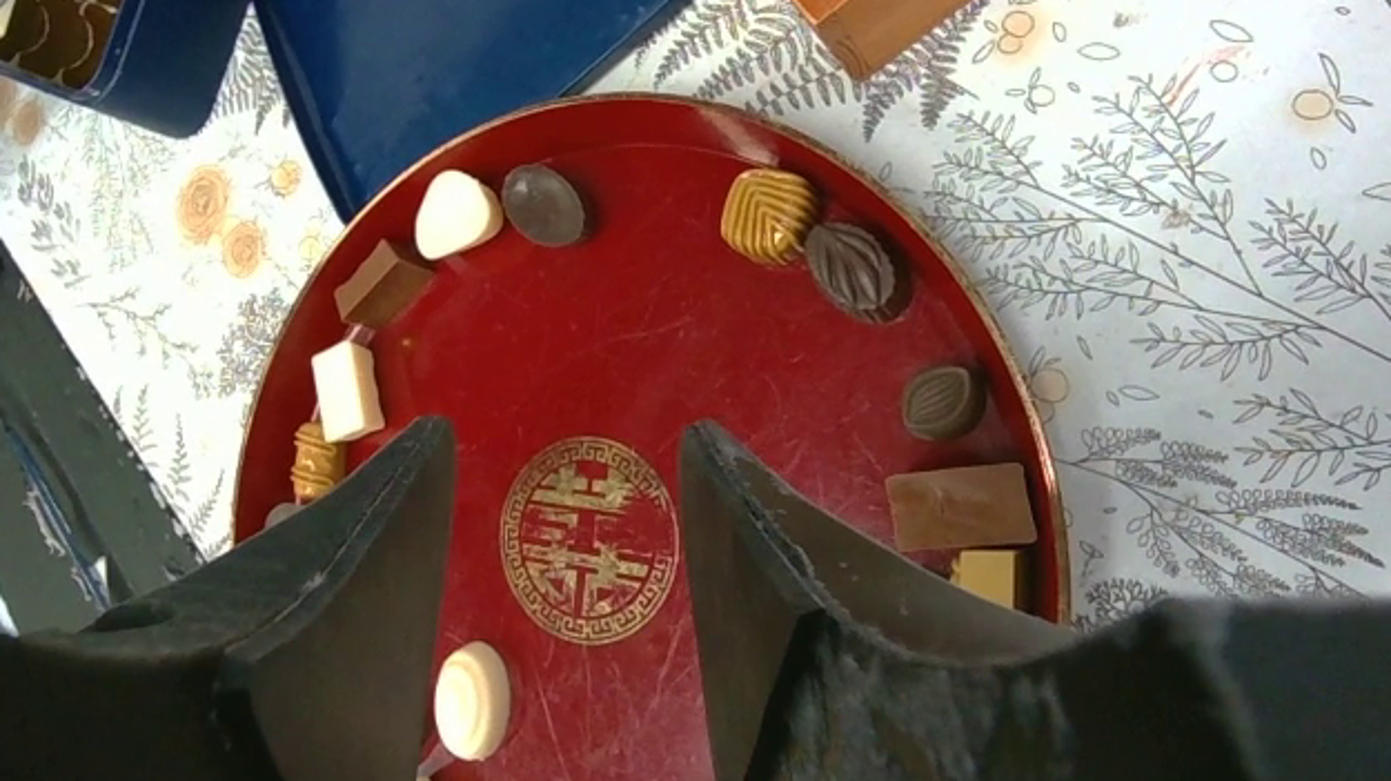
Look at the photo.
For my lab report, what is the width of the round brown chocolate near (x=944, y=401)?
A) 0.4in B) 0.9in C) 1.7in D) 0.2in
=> B
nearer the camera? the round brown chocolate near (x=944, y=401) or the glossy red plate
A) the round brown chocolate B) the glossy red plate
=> A
